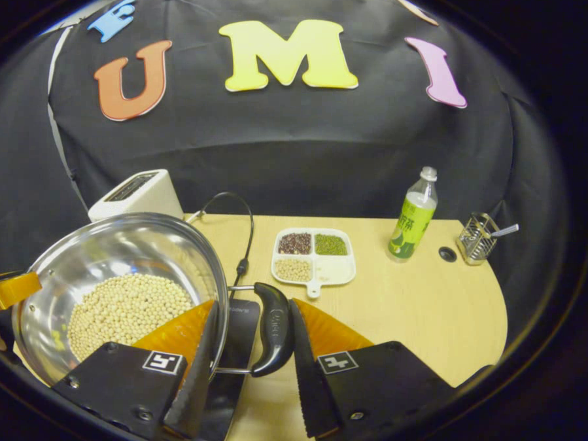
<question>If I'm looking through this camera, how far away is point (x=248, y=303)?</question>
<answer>~264 mm.</answer>
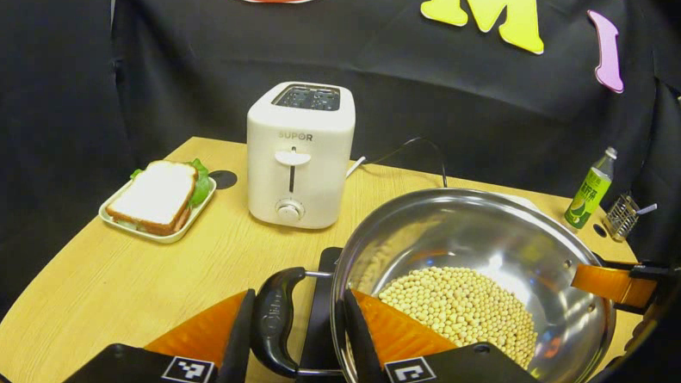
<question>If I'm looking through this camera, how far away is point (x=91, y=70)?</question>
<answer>~356 mm.</answer>
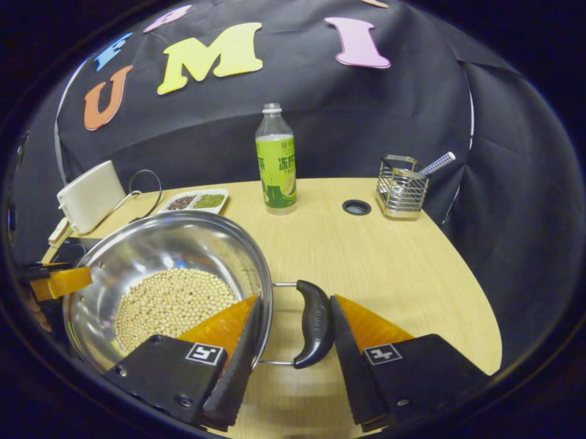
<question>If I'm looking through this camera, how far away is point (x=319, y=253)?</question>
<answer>~269 mm.</answer>
